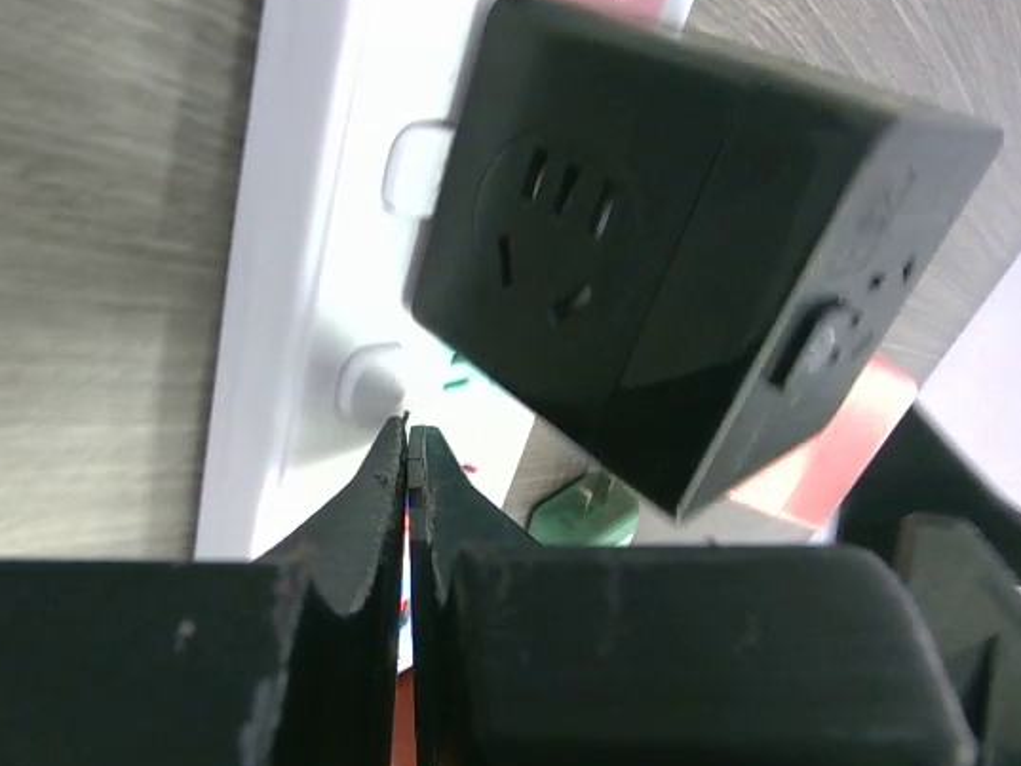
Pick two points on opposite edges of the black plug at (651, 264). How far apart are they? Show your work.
Physical span ~ 7.5 cm
Edge pixels: (438, 199), (882, 336)
Apparent span = sqrt((882 - 438)**2 + (336 - 199)**2) = 465 px
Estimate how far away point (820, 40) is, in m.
0.245
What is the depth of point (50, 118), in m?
0.112
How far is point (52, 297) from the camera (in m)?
0.127
